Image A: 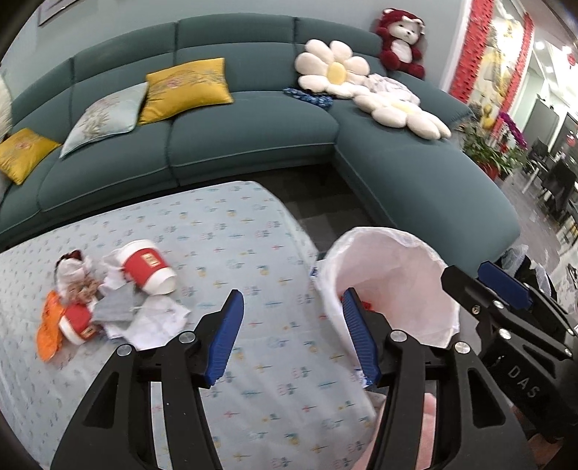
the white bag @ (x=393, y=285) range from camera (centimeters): 46.9
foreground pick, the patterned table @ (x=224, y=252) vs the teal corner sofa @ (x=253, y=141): patterned table
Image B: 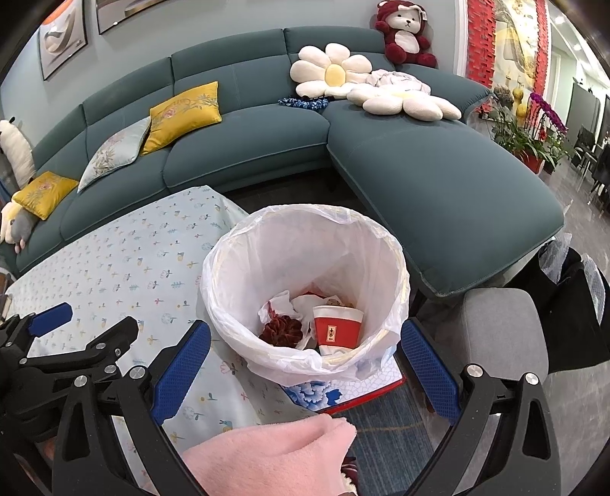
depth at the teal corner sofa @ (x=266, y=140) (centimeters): 82.7
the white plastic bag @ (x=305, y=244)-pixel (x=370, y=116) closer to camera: white plastic bag @ (x=305, y=244)
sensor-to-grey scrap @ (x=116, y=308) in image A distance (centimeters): 23.0
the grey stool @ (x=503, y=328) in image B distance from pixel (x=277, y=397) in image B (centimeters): 49.9
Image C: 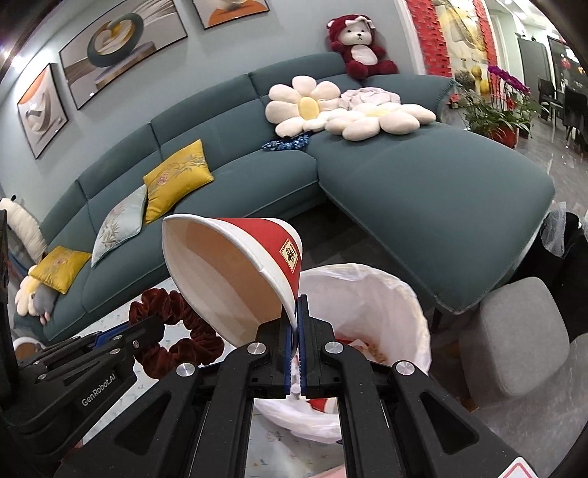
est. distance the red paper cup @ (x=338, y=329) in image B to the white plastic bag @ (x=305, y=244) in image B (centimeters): 15.8
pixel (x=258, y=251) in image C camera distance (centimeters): 9.5
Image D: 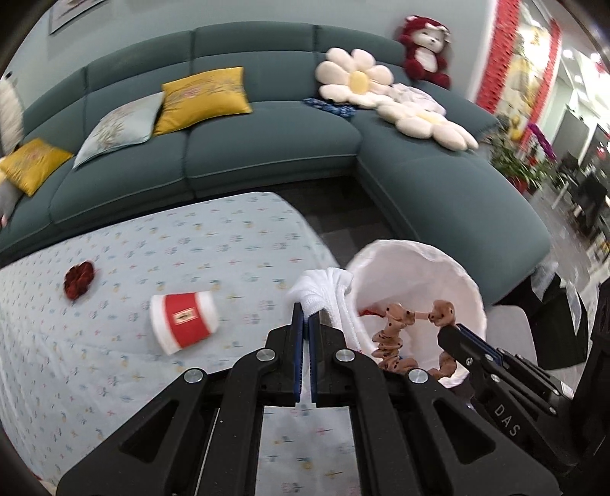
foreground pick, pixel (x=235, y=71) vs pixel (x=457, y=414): pixel (x=457, y=414)
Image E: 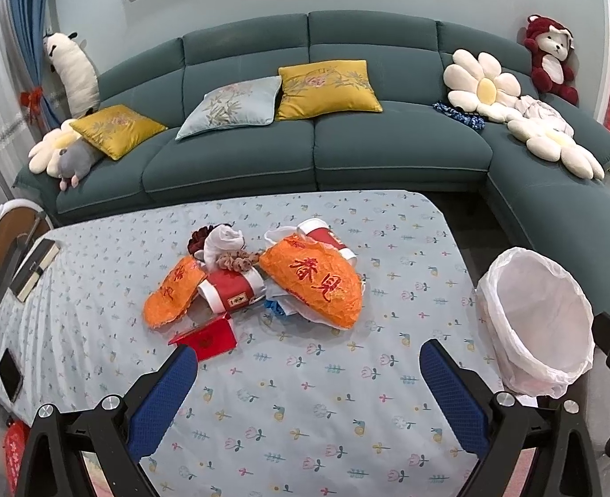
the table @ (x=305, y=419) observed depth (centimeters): 27.8
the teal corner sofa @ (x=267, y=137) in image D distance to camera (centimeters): 78.3
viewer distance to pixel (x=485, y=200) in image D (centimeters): 60.8
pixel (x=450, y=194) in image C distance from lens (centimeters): 46.7
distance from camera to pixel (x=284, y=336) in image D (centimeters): 9.3
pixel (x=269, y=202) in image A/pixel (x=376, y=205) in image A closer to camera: pixel (x=269, y=202) in image A
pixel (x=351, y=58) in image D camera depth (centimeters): 105.2
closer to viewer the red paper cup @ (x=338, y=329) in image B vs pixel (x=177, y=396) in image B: pixel (x=177, y=396) in image B
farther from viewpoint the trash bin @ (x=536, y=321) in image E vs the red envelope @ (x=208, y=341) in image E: trash bin
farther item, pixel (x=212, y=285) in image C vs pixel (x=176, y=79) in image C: pixel (x=176, y=79) in image C
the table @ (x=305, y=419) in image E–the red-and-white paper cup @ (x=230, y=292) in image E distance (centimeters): 20.3
